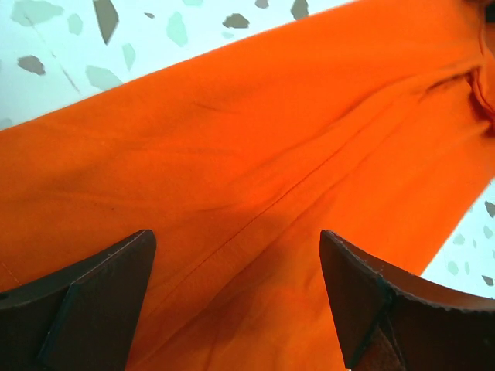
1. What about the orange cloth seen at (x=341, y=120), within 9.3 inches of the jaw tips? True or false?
True.
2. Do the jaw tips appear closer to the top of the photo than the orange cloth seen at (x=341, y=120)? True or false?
False.
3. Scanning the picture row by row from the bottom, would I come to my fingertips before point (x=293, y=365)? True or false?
False.
